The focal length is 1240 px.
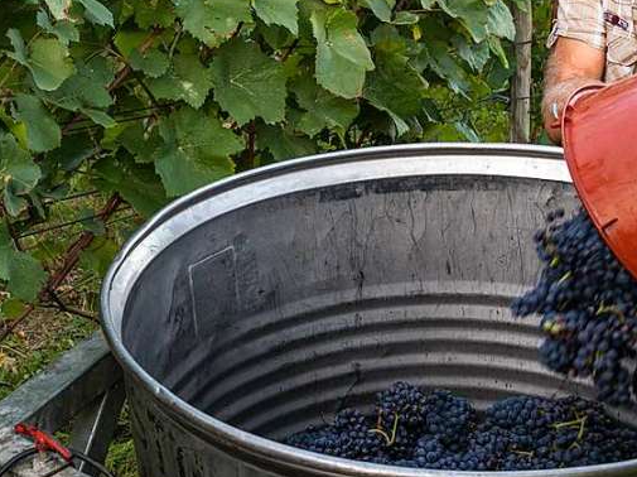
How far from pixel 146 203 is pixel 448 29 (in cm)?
112

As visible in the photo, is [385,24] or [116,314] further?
[385,24]

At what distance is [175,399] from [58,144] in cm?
89

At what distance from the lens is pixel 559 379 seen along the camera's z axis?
273 centimetres

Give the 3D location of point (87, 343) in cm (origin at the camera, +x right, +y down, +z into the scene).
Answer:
(-39, 18, 210)

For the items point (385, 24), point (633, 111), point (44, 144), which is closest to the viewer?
point (633, 111)

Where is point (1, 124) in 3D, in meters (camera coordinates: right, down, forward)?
(-0.57, -0.21, 2.28)

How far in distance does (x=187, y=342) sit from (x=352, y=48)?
0.81m

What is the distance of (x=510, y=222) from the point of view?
8.43 ft

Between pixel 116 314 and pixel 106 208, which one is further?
pixel 106 208

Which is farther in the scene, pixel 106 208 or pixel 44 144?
pixel 106 208

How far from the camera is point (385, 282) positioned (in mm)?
2632

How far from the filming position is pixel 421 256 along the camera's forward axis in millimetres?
2623

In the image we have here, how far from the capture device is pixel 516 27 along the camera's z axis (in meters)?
3.90

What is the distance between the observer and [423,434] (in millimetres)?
2519

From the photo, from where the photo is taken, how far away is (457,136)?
3352mm

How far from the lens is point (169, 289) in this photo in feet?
7.14

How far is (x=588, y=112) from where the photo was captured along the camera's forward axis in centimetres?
188

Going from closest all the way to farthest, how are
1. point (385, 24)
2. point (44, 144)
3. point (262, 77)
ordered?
point (44, 144) → point (262, 77) → point (385, 24)

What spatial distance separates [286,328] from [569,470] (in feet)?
3.95

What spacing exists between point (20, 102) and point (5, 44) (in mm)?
111

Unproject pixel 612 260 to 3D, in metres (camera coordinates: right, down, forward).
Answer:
(0.48, 0.04, 2.00)

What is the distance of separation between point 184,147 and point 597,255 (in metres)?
0.98
